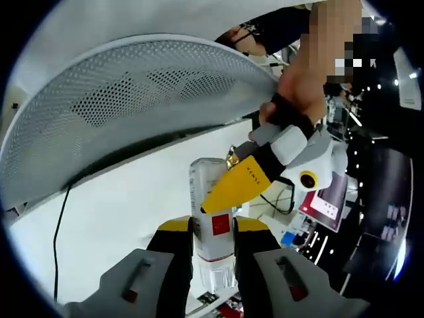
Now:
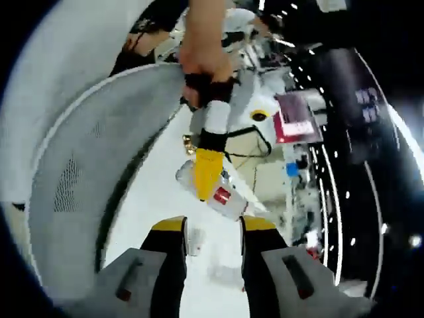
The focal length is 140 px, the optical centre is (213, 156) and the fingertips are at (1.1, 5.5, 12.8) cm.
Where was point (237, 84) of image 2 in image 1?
[319, 133]
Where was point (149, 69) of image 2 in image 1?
[250, 63]
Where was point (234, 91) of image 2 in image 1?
[315, 137]
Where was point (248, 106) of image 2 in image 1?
[308, 163]
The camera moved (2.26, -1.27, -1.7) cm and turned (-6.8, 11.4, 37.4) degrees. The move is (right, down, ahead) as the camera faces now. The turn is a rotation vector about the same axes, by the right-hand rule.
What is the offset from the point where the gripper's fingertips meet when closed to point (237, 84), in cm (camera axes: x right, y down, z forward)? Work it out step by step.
In image 1: (319, 133)
Lens distortion: too large to triangulate
Depth by eye: about 14.7 cm
Right of the camera: about 2.8 cm
Down from the camera: about -8.4 cm
From the fingertips = (right, down, depth) - fingertips = (2.8, -8.4, 14.7) - (1.1, 5.5, 12.8) = (1.7, -13.9, 1.9) cm
Between the fingers? no
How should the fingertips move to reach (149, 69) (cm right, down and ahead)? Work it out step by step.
In image 1: (250, 63)
Lens distortion: large, but it mostly cancels out here
With the camera's turn undone = (250, 63) rotated by (6.8, -11.4, -37.4) degrees = (149, 42)
Disparity in y = 42 - 69 = -27 px
Pixels from centre = 42 - 156 = -114 px
Depth = (focal length * move down - pixels from centre * move ahead) / disparity = (140 * (-1.27) - (-114) * (-1.7)) / (-27) = (-177.8 - 193.8) / (-27) = -371.6 / (-27) = 13.8 cm
Right of the camera: about -8.0 cm
Down from the camera: about -11.0 cm
From the fingertips = (right, down, depth) - fingertips = (-8.0, -11.0, 13.8) - (1.1, 5.5, 12.8) = (-9.1, -16.5, 1.0) cm
Between the fingers? no
